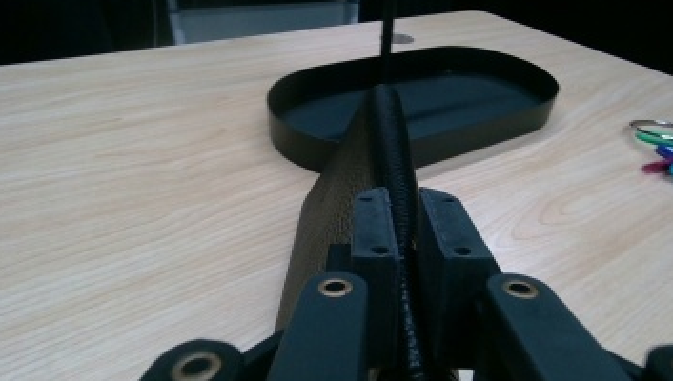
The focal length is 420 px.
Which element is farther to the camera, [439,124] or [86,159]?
[439,124]

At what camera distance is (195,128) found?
366 millimetres

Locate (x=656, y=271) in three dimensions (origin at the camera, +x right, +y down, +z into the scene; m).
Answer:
(0.198, 0.050, 0.241)

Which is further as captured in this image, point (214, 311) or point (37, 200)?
point (37, 200)

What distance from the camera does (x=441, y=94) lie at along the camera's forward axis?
17.40 inches

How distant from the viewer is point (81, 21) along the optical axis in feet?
4.622

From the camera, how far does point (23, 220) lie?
10.54 inches

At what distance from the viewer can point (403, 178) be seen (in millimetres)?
159

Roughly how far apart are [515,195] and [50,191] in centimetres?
32.8

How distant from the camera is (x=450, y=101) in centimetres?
42.8

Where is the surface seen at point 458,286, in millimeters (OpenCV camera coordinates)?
(23, 18, 77)

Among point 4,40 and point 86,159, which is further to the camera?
point 4,40

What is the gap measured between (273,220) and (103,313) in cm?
10.6

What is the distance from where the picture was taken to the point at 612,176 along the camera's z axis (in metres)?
0.324

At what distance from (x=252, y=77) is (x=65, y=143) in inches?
7.63

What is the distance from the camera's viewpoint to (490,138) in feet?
1.151

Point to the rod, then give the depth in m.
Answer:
(389,25), 0.407 m

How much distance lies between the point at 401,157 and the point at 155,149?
0.786ft
